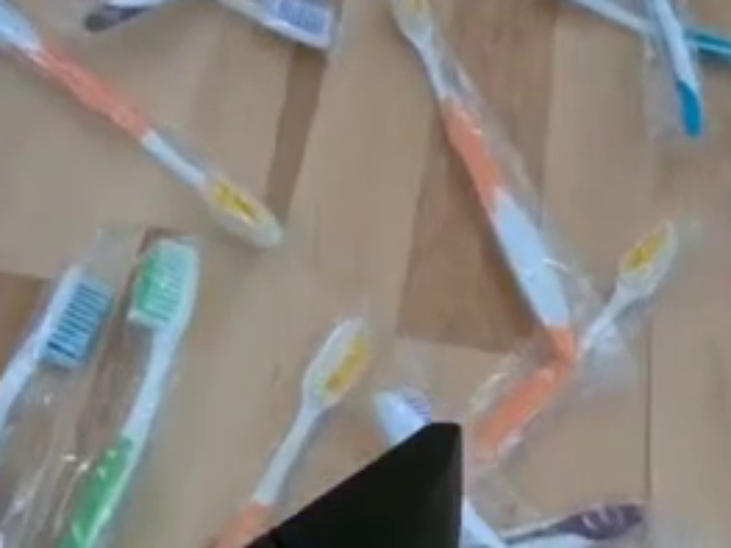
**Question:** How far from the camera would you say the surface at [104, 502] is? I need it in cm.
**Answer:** Around 26.7 cm.

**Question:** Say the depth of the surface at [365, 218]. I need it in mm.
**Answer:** About 328 mm.

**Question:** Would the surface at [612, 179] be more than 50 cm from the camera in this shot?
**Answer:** Nope.

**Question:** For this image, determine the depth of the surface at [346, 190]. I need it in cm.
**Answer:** About 33.3 cm from the camera.

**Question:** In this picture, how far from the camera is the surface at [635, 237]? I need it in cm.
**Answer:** The camera is 33.1 cm from the surface at [635, 237].

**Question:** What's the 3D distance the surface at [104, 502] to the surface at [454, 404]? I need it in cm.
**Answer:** It comes to 10.5 cm.

